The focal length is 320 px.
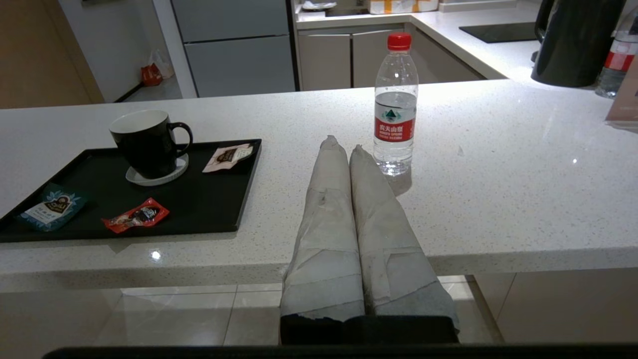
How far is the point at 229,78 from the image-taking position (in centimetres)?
188.4

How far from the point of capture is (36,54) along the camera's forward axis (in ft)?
6.669

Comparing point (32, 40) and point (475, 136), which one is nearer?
point (475, 136)

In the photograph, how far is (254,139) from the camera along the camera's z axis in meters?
0.616

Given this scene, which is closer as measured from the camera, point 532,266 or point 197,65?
point 532,266

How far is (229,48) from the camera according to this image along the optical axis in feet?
5.873

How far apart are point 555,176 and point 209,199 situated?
532 mm

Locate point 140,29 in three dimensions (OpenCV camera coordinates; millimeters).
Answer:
(-1944, -1632, 3419)

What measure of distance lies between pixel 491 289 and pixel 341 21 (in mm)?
1498

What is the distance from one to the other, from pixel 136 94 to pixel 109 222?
3372 millimetres

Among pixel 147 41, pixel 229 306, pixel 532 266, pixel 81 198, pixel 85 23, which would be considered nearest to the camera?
pixel 532 266

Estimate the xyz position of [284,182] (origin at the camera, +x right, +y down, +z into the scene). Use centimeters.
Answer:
(-5.8, 0.3, 52.0)

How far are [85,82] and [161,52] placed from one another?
1.357m

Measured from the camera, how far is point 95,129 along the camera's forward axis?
29.10 inches

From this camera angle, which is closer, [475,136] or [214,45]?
[475,136]

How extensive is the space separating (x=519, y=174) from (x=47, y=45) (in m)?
2.830

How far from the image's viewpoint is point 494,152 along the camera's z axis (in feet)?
1.796

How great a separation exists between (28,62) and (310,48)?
176.5cm

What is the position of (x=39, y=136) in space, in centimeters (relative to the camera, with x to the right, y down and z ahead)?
(-64.1, -10.1, 72.1)

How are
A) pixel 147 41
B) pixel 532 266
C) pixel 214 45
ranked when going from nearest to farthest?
pixel 532 266, pixel 214 45, pixel 147 41

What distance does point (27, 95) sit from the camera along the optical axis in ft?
6.383

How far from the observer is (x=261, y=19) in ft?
5.622

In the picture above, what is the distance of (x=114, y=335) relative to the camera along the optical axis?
45.48 inches
